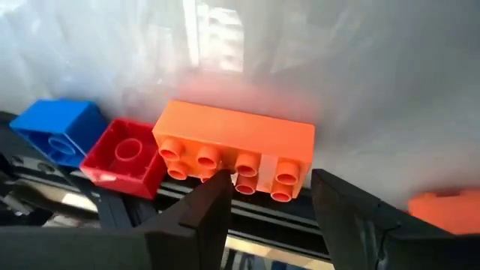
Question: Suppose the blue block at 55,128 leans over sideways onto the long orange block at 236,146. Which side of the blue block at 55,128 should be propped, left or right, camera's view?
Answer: Right.

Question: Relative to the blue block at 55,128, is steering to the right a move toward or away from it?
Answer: Away from.

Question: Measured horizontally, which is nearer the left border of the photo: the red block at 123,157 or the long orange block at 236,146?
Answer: The red block.

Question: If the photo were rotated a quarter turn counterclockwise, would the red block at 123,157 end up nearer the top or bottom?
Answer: Bottom.

